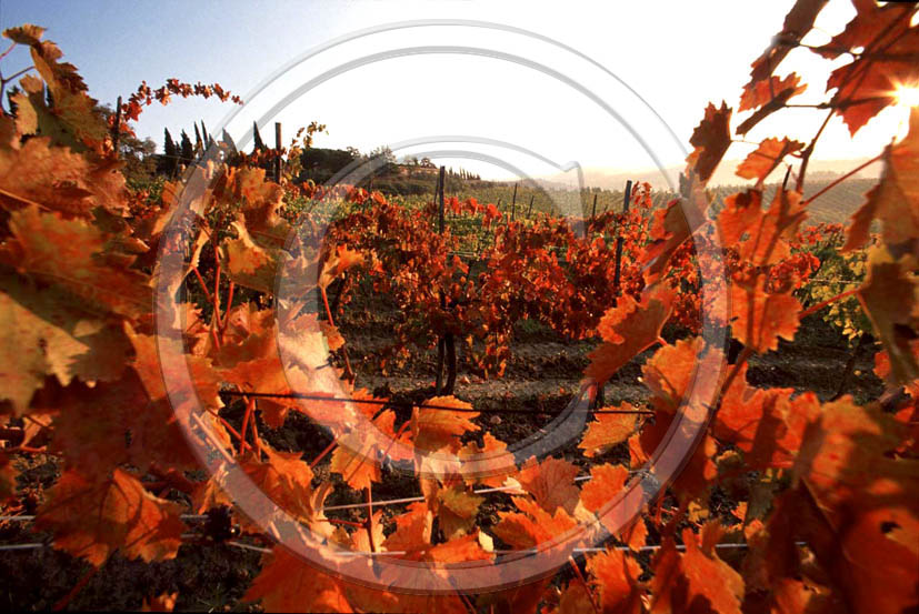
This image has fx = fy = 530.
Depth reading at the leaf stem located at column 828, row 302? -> Around 0.511 m.
